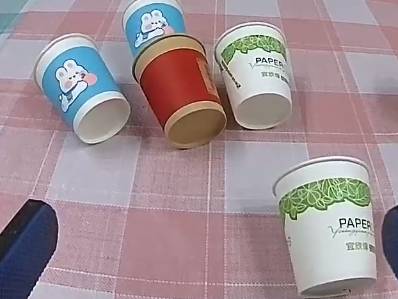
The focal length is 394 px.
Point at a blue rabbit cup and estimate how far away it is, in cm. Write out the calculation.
Pixel: (82, 90)
Endpoints: (55, 107), (110, 69)
Span in the image = sqrt((110 - 55)^2 + (107 - 69)^2) = 67 px
Actual span: about 6.0 cm
Distance = focal length * actual span / span in the image = 394 * 6.0 / 67 = 35.3 cm
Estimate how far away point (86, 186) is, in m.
0.316
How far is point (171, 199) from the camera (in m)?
0.314
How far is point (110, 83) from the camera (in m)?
0.340
